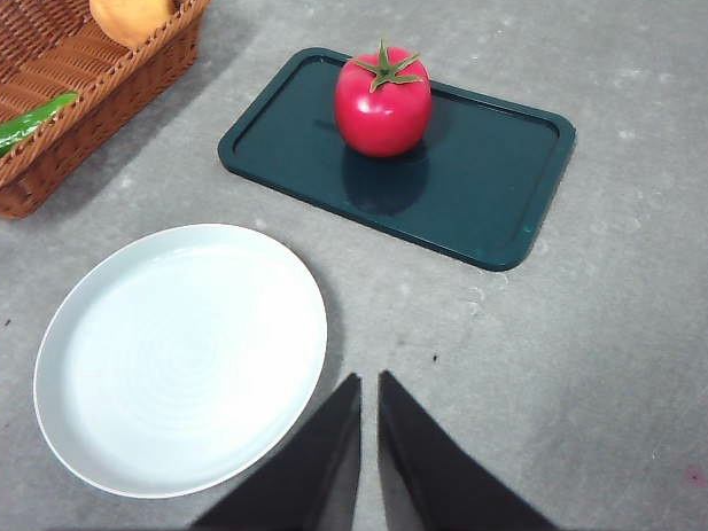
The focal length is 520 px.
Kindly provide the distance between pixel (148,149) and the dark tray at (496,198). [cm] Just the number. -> 29.8
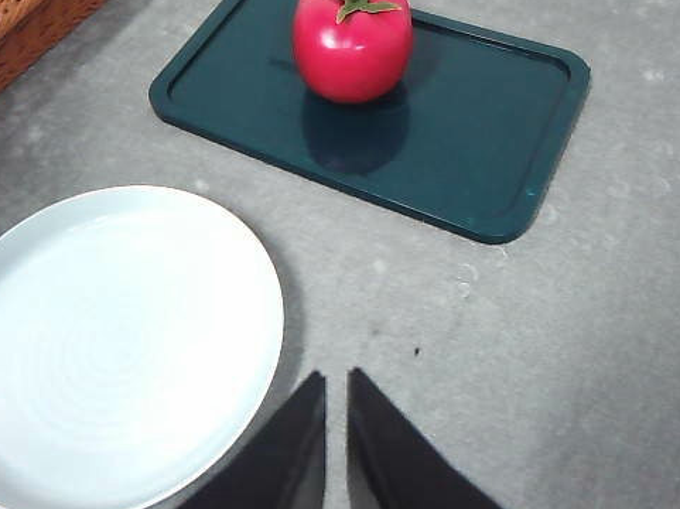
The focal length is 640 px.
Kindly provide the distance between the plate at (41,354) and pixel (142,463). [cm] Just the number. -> 8.5
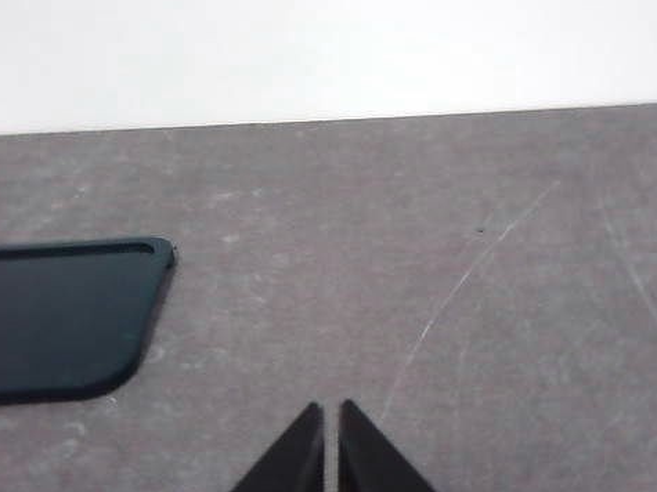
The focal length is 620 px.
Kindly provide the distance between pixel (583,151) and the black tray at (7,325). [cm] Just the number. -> 51.6
